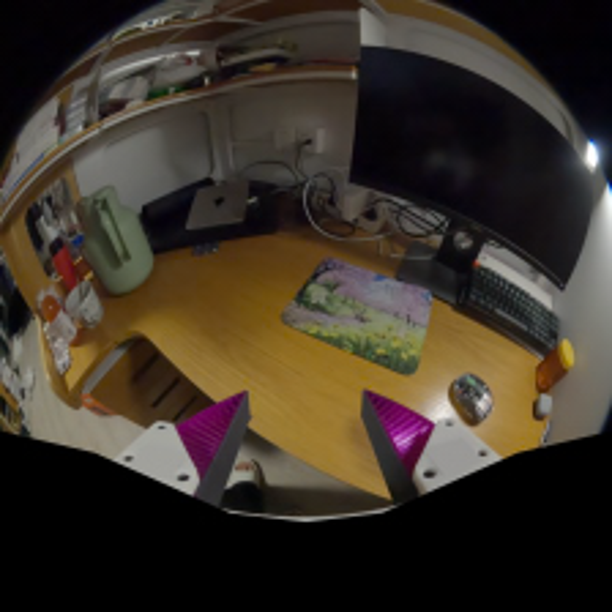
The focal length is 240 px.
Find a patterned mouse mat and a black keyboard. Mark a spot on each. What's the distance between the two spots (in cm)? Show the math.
Patterned mouse mat: at (362, 310), depth ≈ 46.0 cm
Black keyboard: at (509, 296), depth ≈ 40.5 cm
Offset in the image plane ≈ 37.1 cm
Depth offset = 46.0 − 40.5 = 5.5 cm
Total distance = √(offset in the image plane² + depth offset²) = √(37.1² + 5.5²) = 37.5 cm
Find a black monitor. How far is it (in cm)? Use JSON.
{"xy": [465, 151], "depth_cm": 27.3}
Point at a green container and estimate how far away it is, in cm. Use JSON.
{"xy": [116, 236], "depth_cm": 34.1}
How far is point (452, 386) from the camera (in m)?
0.349
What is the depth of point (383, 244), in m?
0.611
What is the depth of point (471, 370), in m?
0.367
